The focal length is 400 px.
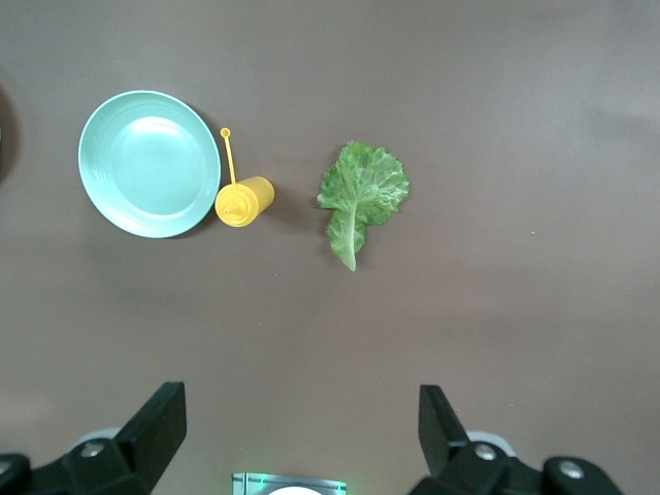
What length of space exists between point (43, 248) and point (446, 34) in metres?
0.658

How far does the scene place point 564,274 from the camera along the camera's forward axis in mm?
585

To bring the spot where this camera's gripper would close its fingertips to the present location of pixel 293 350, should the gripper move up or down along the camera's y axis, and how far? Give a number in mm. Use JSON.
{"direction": "down", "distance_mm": 99}

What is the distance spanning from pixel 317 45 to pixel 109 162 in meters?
0.331

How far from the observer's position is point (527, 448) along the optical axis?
65.2 centimetres

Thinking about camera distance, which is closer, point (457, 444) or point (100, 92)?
point (457, 444)

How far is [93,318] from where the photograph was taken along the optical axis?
0.627 m

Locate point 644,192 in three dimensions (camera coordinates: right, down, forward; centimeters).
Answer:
(43.7, -8.0, 55.4)

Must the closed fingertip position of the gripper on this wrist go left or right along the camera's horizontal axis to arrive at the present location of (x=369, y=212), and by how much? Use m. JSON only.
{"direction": "right", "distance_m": 0.063}

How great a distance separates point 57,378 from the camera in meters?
0.653

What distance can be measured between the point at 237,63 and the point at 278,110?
8.2cm

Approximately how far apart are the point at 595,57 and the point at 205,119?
527 mm

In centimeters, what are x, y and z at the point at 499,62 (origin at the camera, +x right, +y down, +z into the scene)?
(22.1, -24.7, 52.4)

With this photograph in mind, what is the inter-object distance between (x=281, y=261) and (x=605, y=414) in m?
0.572

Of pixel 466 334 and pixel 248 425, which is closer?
pixel 466 334

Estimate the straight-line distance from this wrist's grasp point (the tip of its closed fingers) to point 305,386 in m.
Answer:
0.504

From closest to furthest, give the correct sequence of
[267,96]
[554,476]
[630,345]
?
[554,476] → [267,96] → [630,345]

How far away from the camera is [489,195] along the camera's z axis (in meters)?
0.563

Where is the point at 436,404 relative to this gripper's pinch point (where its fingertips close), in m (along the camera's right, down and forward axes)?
(0.045, -0.009, -0.034)

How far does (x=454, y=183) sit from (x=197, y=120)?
0.361 m

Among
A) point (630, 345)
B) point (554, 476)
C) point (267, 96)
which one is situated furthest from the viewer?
point (630, 345)

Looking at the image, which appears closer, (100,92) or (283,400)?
(100,92)

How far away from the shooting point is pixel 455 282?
0.593 m

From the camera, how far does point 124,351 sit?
638mm

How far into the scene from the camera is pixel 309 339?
2.041 ft

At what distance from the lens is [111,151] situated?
0.558 meters

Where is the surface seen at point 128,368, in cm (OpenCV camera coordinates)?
(-33.2, 19.4, 64.5)
